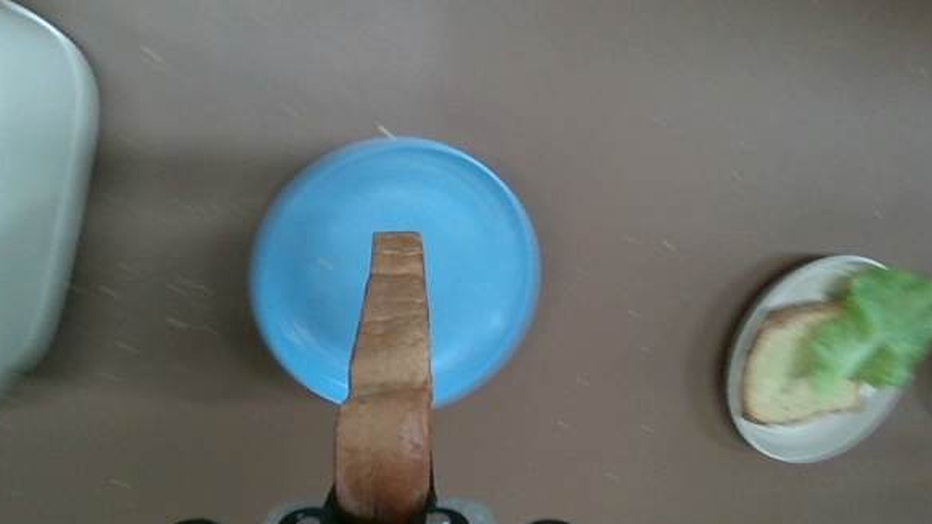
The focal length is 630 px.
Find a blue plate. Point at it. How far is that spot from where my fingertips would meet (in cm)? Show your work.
Where the fingertips would meet: pixel (388, 474), depth ≈ 16.4 cm
Blue plate: pixel (402, 184), depth ≈ 43.5 cm
Ahead = object depth − fingertip depth = 43.5 − 16.4 = 27.1 cm
Right of the fingertips ≈ -0.7 cm
Down from the fingertips ≈ -10.1 cm
Total distance = √(ahead² + right² + down²) = √(27.1² + (-0.7)² + (-10.1)²) = 28.9 cm
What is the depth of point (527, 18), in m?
0.438
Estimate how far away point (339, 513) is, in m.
0.124
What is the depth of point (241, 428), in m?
0.457
